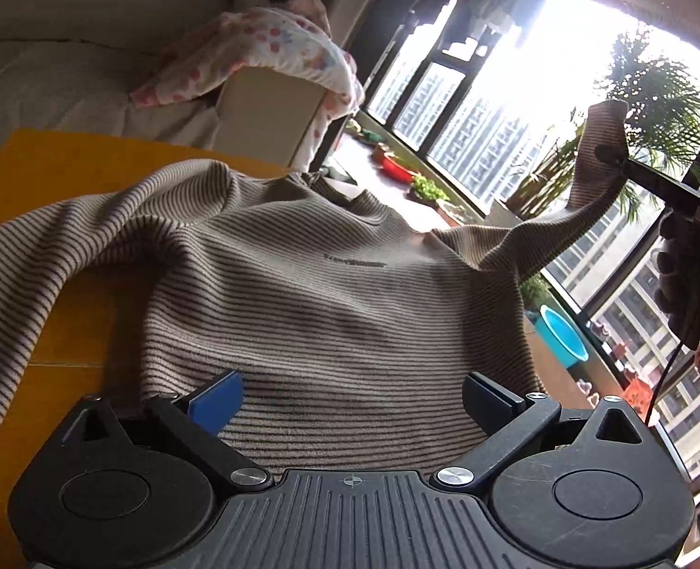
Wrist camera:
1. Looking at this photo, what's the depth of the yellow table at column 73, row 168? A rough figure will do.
21 cm
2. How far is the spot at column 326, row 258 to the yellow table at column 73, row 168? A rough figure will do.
23 cm
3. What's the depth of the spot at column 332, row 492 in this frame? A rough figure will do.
6 cm
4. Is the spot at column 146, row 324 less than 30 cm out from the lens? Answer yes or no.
yes
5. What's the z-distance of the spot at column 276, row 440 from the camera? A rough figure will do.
14 cm
